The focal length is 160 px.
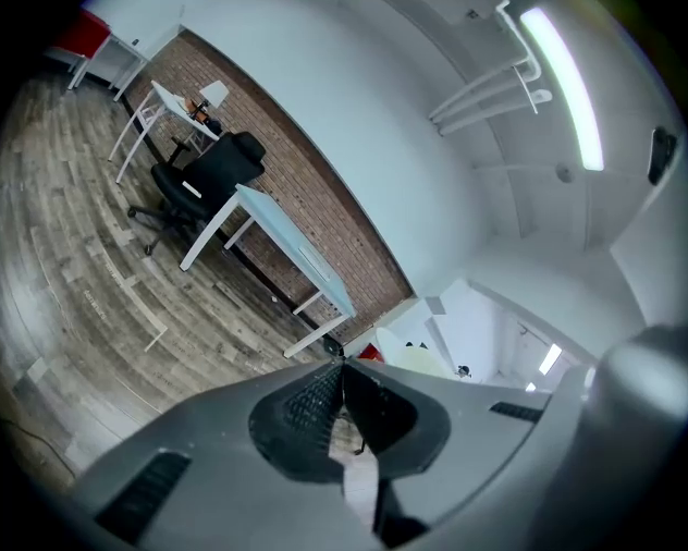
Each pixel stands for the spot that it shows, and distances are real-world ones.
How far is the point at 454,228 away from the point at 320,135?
6.768ft

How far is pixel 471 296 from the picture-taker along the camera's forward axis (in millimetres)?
2559

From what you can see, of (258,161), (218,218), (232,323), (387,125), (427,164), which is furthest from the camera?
(427,164)

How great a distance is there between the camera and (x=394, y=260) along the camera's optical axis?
2182 millimetres

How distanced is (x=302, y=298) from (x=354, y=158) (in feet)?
5.88

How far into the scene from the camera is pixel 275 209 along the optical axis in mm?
1425

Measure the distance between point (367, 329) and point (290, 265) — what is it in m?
1.50

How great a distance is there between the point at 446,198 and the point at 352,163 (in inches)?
52.16

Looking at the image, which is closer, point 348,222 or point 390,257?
point 348,222

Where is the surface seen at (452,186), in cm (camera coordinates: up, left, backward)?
(118.9, -144.7, -180.8)

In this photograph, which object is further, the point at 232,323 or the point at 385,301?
the point at 385,301

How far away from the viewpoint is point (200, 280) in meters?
1.10

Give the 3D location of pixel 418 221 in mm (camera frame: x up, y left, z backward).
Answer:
(675, -931, -1897)

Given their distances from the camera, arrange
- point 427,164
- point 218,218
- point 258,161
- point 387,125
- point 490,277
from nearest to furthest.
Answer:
point 218,218
point 258,161
point 387,125
point 427,164
point 490,277

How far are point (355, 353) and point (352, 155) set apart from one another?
8.548 ft

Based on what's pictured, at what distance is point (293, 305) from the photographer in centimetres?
213.2

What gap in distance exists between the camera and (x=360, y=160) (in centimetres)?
153.4

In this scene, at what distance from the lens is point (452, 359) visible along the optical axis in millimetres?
3154

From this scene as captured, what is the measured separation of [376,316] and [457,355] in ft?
8.43

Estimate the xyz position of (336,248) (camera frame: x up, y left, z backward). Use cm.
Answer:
(32.6, 8.6, -197.9)

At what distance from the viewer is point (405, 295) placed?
2.42 m

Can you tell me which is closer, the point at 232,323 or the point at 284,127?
the point at 232,323

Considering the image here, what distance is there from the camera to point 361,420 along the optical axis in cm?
8.3
